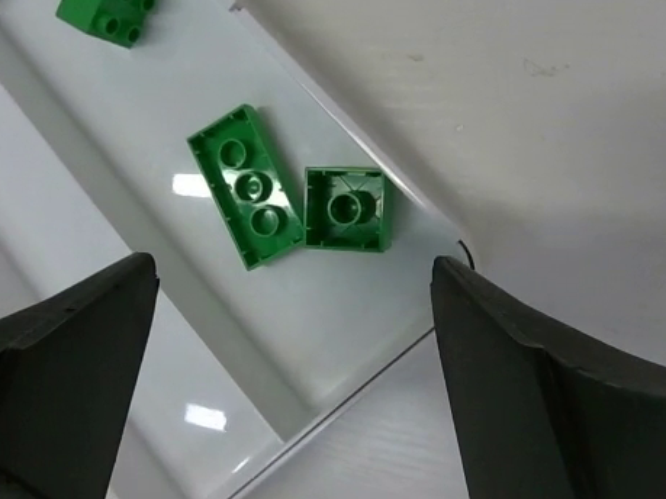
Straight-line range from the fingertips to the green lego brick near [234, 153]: 10.8 cm.
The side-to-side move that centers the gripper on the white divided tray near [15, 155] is 14.9 cm left.
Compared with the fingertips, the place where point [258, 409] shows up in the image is lower.
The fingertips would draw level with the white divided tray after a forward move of 12.2 cm.
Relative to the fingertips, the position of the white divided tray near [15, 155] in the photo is higher.
